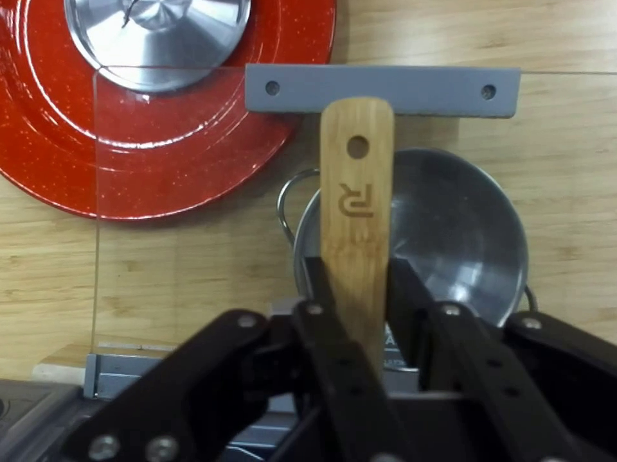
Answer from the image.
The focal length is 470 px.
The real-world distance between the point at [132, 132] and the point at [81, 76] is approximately 5.2 cm.
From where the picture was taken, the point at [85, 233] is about 30.6 cm away.
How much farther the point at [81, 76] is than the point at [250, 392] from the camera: 18.3 cm.
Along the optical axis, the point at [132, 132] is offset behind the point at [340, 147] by 14.0 cm.
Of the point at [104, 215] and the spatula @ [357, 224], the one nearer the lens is the spatula @ [357, 224].
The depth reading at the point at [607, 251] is 30.5 cm.
